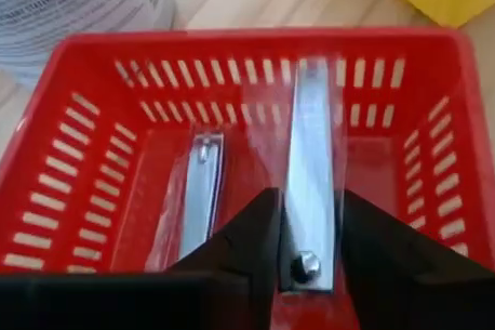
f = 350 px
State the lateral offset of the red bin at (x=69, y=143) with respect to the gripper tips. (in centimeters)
It comes to 8.9 centimeters left.
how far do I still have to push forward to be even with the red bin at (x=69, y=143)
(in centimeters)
About 2.9 centimeters, forward only.
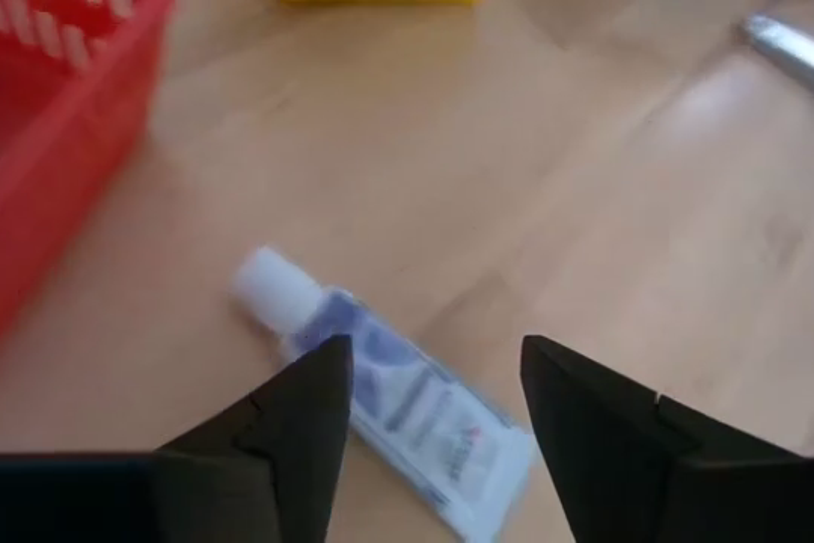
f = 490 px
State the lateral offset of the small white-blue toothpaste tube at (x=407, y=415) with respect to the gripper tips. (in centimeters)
It comes to 0.7 centimeters left.
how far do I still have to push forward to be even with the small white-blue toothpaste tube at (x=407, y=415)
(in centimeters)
About 0.7 centimeters, forward only.
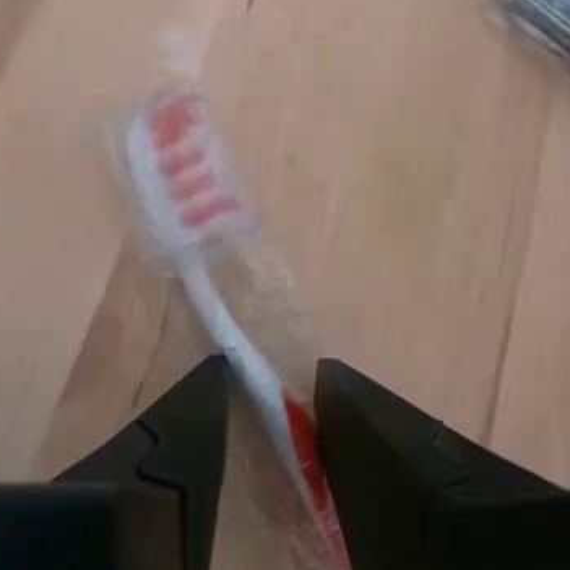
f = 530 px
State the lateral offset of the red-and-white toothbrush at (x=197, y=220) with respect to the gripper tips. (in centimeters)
It comes to 1.8 centimeters left.
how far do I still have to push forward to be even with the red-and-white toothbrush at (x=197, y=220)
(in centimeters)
About 1.1 centimeters, forward only.
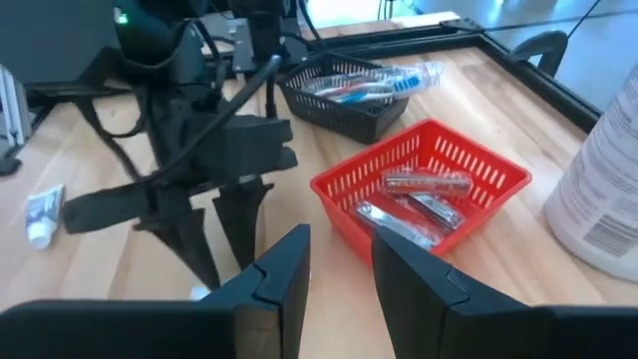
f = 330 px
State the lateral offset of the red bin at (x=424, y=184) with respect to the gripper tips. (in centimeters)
It comes to 9.2 centimeters right.
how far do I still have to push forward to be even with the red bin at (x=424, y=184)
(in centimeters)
About 19.2 centimeters, forward only.
